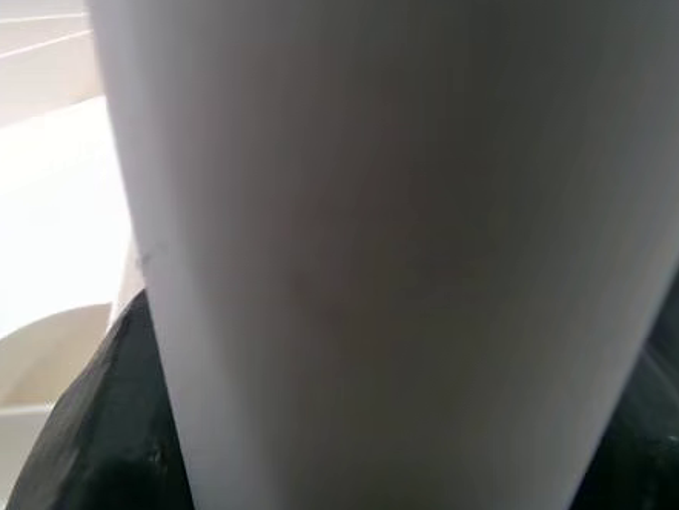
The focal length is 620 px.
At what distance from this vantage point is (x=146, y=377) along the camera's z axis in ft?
0.21

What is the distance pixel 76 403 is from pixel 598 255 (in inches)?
2.02

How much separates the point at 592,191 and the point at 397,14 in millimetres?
21

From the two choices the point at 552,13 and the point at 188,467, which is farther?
the point at 188,467

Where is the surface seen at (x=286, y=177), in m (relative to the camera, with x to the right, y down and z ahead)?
(-0.004, -0.006, 0.047)

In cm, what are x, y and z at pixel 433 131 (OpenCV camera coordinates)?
(0.7, -0.9, 4.4)

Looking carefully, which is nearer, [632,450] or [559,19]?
[559,19]

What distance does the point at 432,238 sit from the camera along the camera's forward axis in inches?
1.93

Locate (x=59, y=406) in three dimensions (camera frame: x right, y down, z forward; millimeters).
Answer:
(-29, 16, 63)

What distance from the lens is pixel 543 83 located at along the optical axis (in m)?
0.04

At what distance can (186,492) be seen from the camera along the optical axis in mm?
63

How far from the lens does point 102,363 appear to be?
0.07 metres

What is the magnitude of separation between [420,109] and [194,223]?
2.2 centimetres

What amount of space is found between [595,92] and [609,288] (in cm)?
2.0

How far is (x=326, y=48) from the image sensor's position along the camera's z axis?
1.64 inches

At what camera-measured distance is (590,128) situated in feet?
0.15

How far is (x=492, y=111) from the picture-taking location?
0.04 m

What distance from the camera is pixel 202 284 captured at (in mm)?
55
